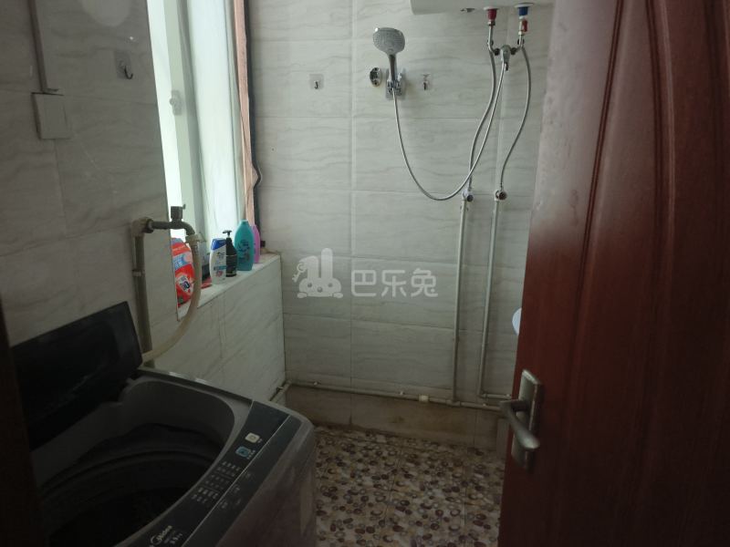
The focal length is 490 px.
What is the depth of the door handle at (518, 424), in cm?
88.5
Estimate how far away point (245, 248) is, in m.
1.992
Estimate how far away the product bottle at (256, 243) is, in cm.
214.7
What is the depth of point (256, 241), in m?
2.123
